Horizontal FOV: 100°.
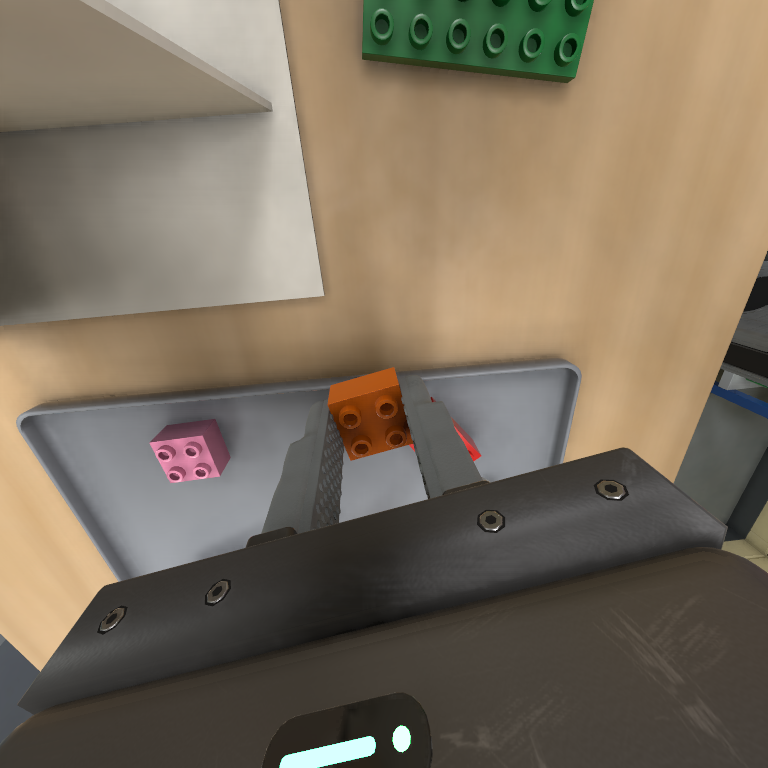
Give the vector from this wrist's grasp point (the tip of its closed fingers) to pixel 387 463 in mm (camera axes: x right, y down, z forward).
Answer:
(9, 47, 82)

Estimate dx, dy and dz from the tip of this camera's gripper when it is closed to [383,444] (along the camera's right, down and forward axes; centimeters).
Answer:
(0.6, 1.7, -0.4)

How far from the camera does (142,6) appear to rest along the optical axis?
0.422 feet

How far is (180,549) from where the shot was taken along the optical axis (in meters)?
0.26

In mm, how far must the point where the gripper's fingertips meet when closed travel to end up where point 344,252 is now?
86

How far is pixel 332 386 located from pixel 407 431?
41 mm

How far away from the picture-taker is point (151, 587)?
64 mm

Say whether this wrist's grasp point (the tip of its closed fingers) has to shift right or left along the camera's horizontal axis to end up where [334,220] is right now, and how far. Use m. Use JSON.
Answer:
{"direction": "left", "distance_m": 0.019}

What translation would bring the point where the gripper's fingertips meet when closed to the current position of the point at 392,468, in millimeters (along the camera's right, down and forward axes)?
(13, 51, 84)

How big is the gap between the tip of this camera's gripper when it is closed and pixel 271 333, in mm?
82

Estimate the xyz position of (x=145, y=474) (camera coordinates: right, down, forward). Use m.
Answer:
(-0.165, 0.062, 0.223)

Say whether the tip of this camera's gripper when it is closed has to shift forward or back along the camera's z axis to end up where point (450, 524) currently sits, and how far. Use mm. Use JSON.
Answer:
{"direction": "back", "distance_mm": 95}

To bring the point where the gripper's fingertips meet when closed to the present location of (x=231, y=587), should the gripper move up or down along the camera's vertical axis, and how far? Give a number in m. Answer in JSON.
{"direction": "down", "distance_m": 0.026}

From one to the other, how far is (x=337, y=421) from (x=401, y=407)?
0.094 feet

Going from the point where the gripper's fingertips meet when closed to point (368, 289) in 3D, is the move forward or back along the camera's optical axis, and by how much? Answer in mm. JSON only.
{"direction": "forward", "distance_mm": 32}

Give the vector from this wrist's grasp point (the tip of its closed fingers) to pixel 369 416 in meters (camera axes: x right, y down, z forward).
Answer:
(0.000, 0.004, -0.011)

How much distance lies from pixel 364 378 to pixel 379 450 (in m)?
0.03

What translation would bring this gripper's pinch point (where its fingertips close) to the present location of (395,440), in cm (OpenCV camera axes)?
(1.2, 1.5, -0.6)

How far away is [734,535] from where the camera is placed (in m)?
1.60

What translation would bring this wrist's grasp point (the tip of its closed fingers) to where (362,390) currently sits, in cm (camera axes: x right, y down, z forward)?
(-0.3, -0.8, -1.3)
